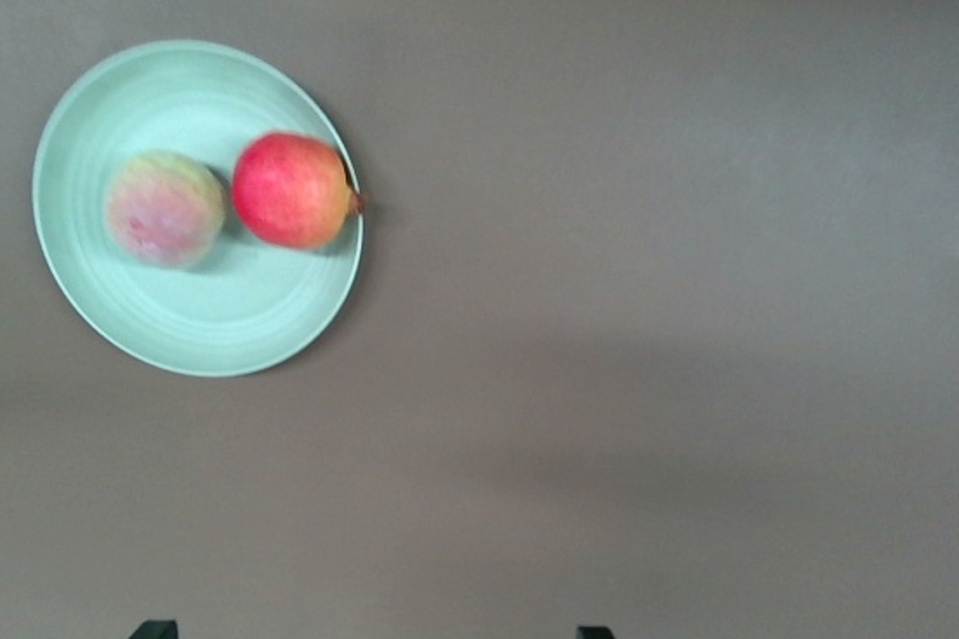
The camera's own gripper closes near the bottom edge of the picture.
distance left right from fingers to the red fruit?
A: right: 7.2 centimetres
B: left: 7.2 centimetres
B
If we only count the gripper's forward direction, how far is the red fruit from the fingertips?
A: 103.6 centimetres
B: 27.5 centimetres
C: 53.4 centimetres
B
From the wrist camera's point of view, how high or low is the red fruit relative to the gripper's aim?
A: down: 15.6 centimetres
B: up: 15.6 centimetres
B
